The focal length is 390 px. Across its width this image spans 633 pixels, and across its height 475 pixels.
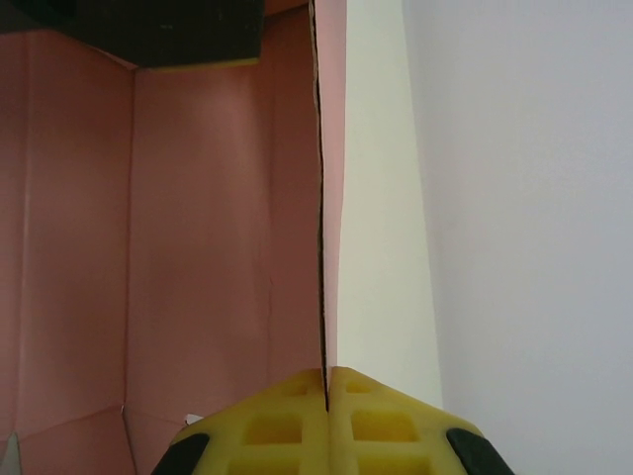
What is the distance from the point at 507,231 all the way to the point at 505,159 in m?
0.088

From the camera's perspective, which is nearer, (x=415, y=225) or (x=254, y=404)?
(x=254, y=404)

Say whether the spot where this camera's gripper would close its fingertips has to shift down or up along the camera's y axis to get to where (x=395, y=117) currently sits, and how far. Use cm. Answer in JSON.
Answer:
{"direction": "up", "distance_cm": 16.7}

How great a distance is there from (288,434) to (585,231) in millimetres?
480

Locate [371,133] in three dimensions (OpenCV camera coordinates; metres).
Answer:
(0.051, -0.100, 0.370)

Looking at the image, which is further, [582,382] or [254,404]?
[582,382]

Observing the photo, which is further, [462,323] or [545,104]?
[462,323]

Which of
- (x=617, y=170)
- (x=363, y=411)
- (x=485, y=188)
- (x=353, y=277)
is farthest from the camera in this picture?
(x=485, y=188)

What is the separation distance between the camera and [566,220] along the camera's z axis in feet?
1.451

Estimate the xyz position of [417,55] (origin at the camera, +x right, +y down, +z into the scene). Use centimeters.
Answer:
(12.1, -22.1, 46.9)

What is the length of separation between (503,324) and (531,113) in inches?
10.55

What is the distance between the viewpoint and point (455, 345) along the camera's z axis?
55.6 cm

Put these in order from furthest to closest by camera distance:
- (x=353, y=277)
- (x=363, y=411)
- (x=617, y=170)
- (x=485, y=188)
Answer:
(x=485, y=188) > (x=617, y=170) > (x=353, y=277) > (x=363, y=411)

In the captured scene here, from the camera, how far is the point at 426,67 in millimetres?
472

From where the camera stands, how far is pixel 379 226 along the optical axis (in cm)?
38.8

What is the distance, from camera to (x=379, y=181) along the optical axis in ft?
1.270

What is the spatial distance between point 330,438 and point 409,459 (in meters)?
0.013

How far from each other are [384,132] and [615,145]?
245 mm

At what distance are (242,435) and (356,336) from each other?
29.2 centimetres

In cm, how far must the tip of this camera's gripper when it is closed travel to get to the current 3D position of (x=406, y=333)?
38.6

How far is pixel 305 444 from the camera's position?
0.061 metres

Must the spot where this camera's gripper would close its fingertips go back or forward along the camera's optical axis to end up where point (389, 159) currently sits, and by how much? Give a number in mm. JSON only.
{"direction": "forward", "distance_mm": 316}

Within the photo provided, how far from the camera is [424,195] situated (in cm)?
50.6

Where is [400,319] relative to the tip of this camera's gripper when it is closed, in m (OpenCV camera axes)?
(0.091, 0.057, 0.344)

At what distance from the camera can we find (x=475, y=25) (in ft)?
1.433

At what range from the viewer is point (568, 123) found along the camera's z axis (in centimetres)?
41.7

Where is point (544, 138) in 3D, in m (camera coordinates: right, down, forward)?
(0.254, -0.112, 0.431)
